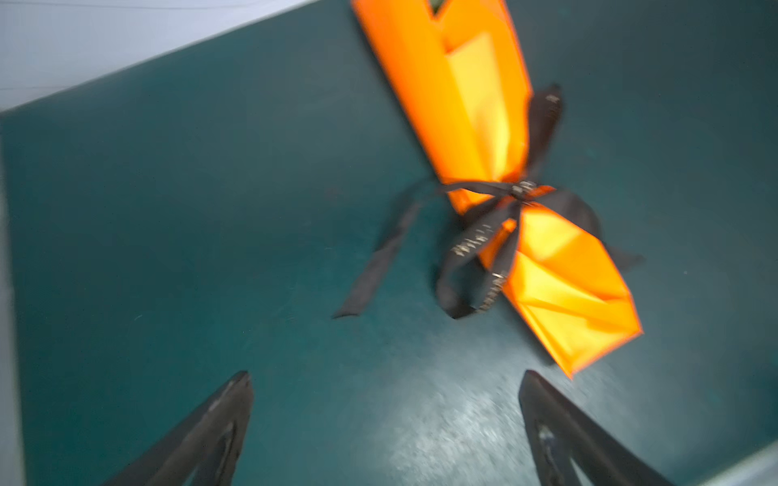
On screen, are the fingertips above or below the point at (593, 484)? Above.
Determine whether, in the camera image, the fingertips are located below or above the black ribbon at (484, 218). Below.
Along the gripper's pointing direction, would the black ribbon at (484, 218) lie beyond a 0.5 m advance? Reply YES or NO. NO.
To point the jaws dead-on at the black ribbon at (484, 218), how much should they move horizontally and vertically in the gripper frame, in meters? 0.110 m right, 0.027 m down.
